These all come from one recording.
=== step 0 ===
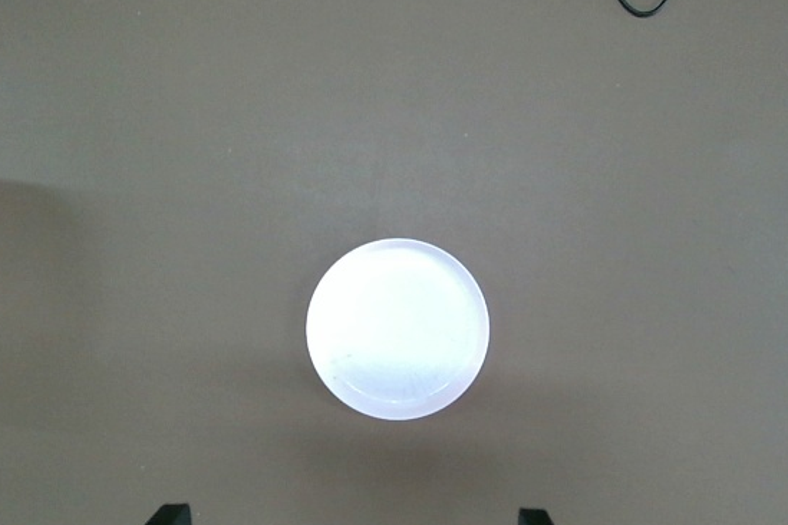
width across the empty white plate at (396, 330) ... 186 mm
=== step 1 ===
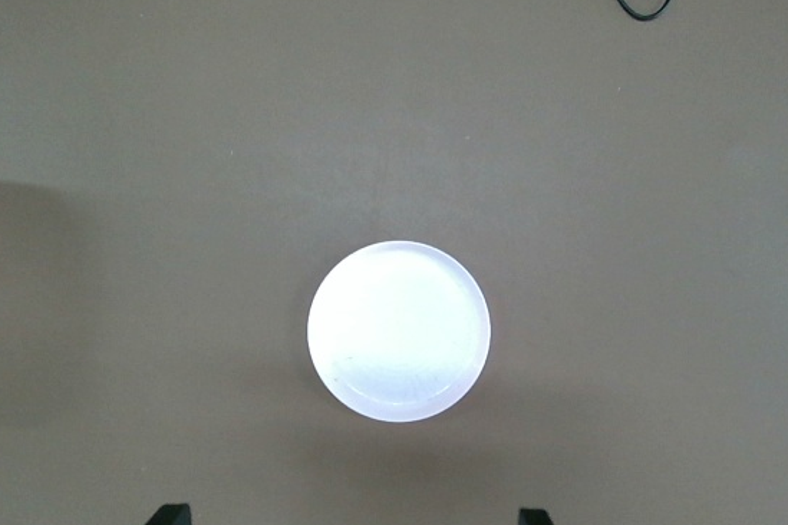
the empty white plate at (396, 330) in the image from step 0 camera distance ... 572 mm
